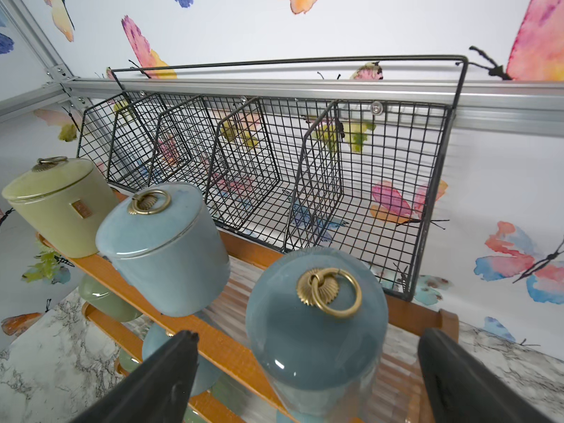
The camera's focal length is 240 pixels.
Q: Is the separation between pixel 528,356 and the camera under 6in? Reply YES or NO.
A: NO
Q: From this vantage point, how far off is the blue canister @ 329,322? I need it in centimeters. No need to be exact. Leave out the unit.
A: 11
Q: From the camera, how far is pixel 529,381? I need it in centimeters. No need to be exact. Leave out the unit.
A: 34
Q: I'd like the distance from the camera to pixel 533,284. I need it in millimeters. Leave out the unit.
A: 303
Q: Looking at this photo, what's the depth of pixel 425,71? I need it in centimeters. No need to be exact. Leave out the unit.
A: 23
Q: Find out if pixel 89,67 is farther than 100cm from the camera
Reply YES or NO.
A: NO
